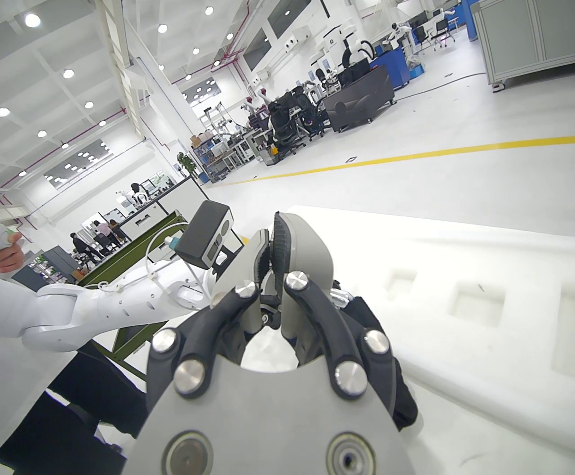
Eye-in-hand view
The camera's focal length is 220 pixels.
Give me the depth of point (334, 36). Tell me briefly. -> Maybe 364 centimeters.
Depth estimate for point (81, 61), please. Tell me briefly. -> I'd say 433 centimeters.
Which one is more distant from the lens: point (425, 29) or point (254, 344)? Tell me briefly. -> Looks like point (425, 29).
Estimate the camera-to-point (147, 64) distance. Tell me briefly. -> Estimated at 493 centimeters.
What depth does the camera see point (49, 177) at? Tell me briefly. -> 598 centimeters.
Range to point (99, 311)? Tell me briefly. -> Point (99, 311) sits about 37 centimeters away.
